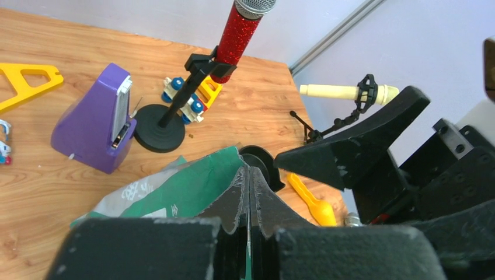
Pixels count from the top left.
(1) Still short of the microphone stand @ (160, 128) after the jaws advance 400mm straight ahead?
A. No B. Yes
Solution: A.
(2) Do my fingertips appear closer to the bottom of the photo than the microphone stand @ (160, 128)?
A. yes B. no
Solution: A.
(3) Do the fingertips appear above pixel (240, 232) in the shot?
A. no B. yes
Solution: B.
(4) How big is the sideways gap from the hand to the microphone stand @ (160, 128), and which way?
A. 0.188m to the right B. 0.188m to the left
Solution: B.
